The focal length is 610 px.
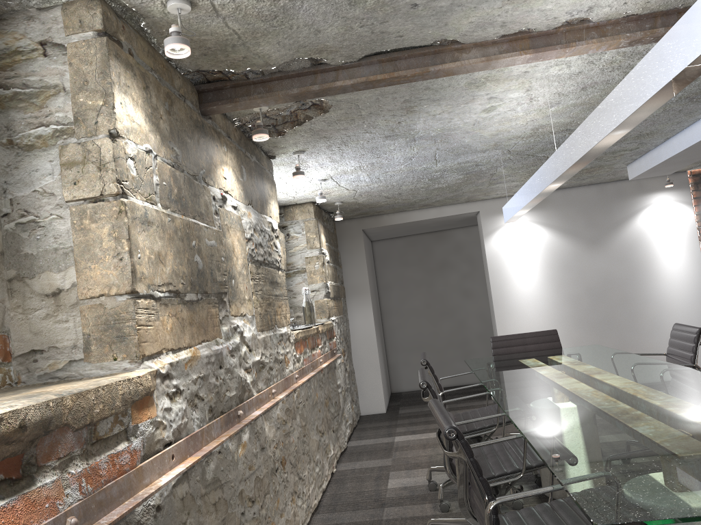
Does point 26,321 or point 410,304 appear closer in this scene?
point 26,321

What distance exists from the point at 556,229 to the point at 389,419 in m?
2.67

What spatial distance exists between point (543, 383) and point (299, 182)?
2.43m

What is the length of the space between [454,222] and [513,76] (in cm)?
450

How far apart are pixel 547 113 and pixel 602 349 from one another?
1.52 meters

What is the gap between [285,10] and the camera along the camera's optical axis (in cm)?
196

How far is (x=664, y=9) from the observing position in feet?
7.60

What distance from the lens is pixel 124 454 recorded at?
1451 millimetres

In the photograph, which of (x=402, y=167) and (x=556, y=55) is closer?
(x=556, y=55)

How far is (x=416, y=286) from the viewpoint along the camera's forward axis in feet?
26.1

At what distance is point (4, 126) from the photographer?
174cm

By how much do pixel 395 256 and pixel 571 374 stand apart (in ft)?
16.7

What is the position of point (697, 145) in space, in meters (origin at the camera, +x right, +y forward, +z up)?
(2.50, 4.38, 0.84)

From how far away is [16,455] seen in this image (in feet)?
3.71

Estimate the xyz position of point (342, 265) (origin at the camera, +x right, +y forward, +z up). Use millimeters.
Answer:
(-87, 6702, -34)

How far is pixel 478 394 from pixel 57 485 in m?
2.17

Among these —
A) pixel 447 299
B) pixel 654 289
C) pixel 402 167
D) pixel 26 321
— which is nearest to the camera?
pixel 26 321

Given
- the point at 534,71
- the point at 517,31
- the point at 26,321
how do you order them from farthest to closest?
the point at 534,71 > the point at 517,31 > the point at 26,321

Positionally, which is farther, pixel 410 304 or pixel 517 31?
pixel 410 304

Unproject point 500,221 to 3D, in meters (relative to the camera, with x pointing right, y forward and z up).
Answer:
(1.62, 6.55, 0.44)

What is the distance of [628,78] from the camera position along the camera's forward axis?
1.75 meters

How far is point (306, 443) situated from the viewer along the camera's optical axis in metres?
3.61

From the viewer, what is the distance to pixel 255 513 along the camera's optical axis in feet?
8.04
